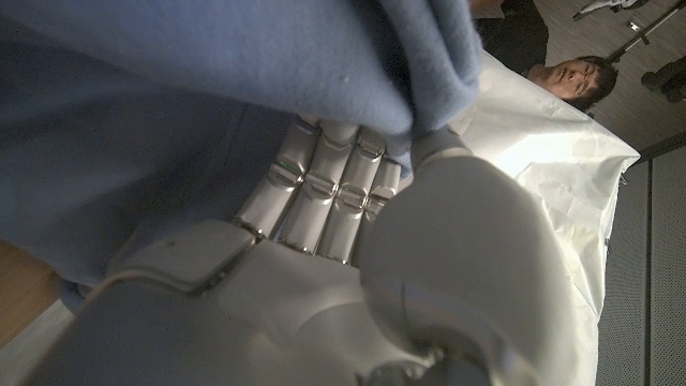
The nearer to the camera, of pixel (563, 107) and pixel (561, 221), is pixel (561, 221).
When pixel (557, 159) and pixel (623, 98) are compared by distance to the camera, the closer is pixel (557, 159).
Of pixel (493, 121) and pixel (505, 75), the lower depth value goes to pixel (493, 121).
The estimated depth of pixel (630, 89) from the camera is 131.7 centimeters.
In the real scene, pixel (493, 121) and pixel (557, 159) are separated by 21.6 centimeters, point to point.
